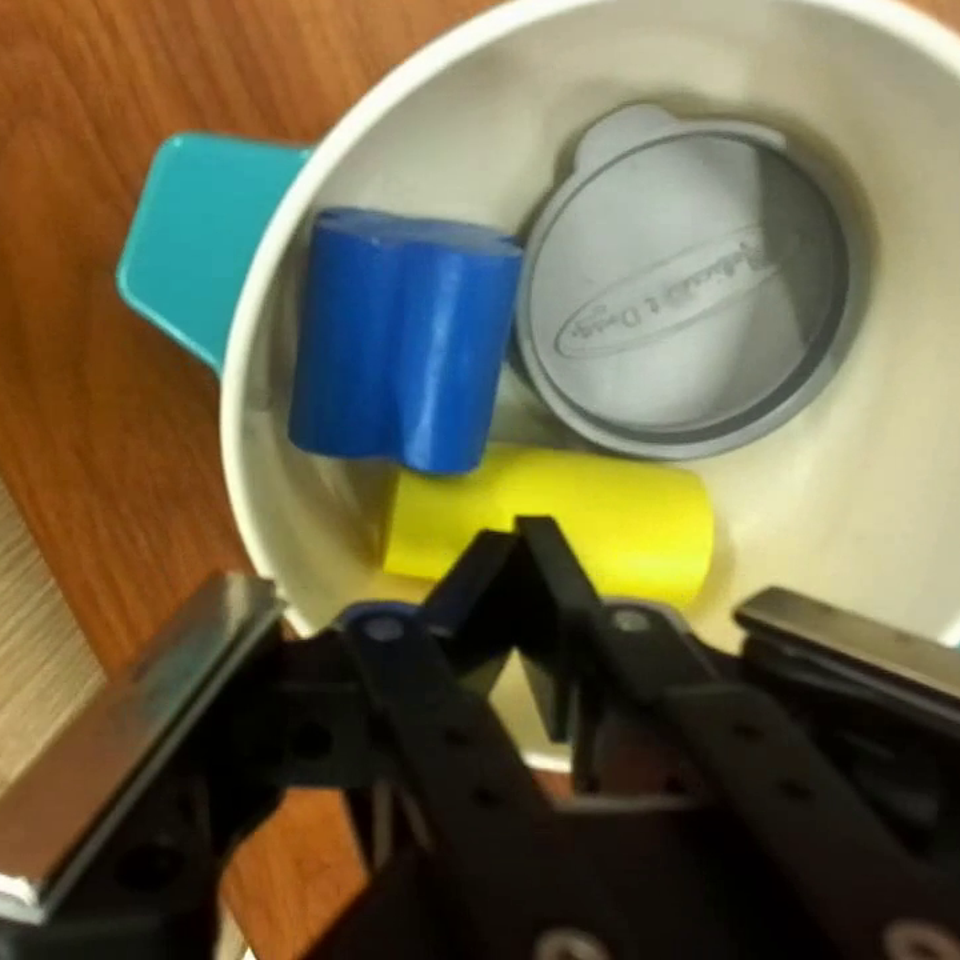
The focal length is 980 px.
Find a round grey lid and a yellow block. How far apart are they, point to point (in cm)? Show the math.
Round grey lid: pixel (686, 294), depth ≈ 19.4 cm
Yellow block: pixel (627, 523), depth ≈ 18.8 cm
Offset across the image ≈ 4.7 cm
Depth offset = 19.4 − 18.8 = 0.6 cm
Straight-line distance = √(offset across the image² + depth offset²) = √(4.7² + 0.6²) = 4.7 cm
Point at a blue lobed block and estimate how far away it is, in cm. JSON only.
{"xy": [404, 340], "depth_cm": 16.0}
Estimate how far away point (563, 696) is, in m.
0.103
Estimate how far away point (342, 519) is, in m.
0.193
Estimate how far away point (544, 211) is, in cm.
18.6
